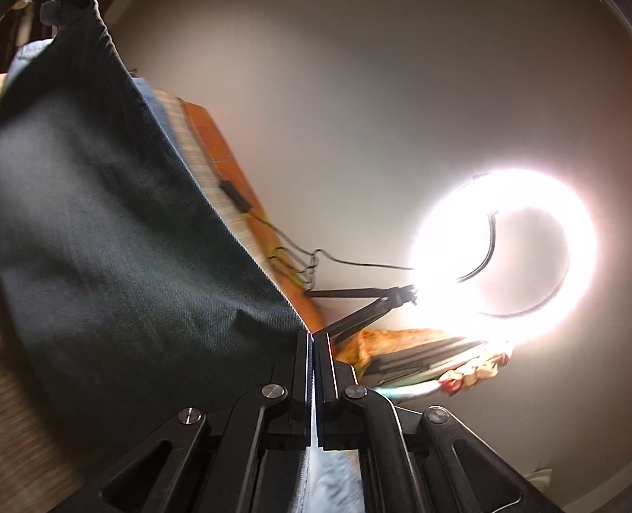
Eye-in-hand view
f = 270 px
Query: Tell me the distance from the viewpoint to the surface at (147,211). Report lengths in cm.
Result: About 12.1 cm from the camera.
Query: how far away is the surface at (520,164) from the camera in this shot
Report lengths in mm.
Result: 314 mm from the camera.
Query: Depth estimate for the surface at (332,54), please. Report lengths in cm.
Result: The camera is 39.8 cm from the surface at (332,54).
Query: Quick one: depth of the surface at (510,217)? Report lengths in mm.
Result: Somewhere near 316 mm.
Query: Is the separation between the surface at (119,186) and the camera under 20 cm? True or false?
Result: true
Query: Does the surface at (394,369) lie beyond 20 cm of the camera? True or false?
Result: true
